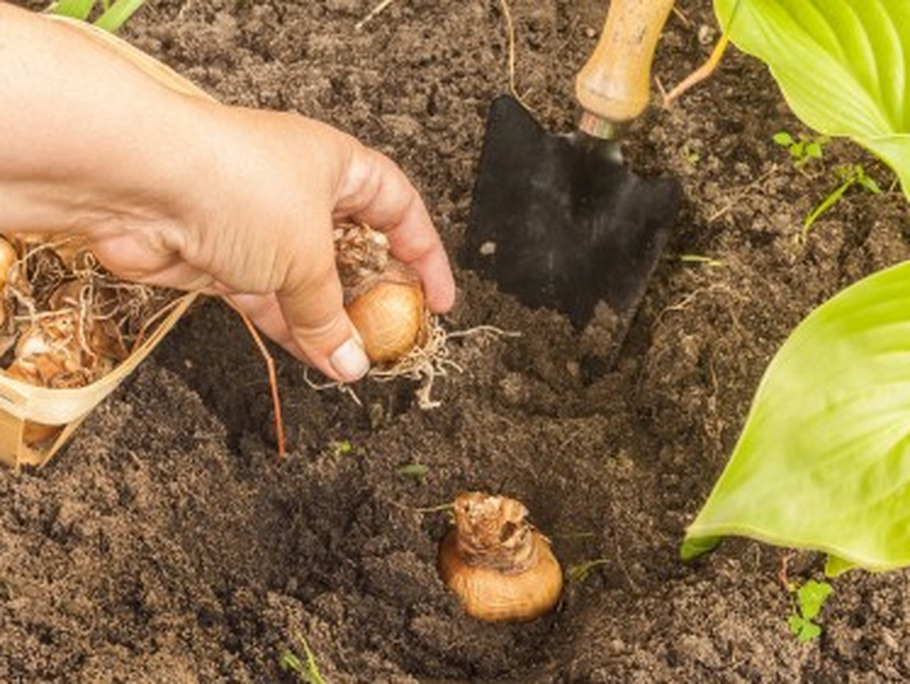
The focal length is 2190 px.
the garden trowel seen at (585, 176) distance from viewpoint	90.2 cm
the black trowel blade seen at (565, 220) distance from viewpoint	91.4 cm
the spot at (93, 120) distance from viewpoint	69.1 cm
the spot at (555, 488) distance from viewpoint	88.6 cm
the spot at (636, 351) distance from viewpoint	91.8 cm
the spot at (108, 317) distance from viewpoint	87.7 cm
